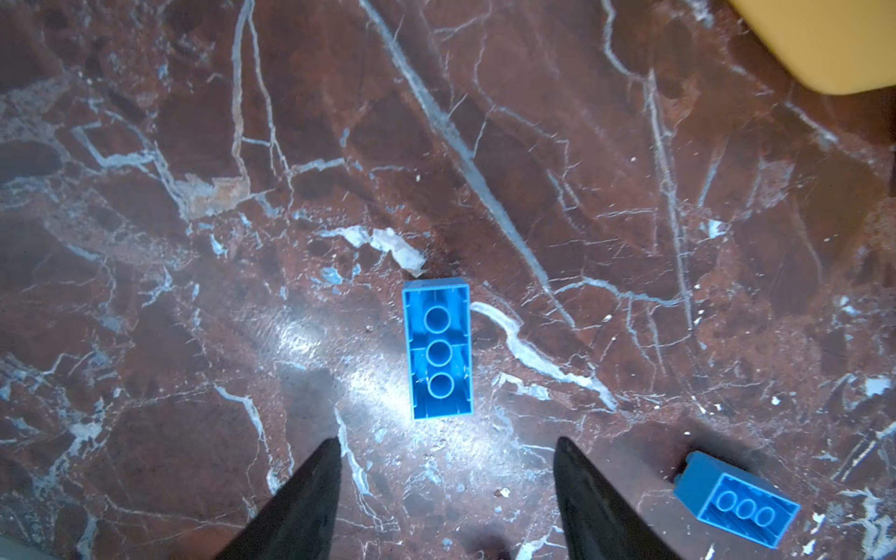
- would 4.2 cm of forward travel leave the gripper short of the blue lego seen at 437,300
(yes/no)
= Yes
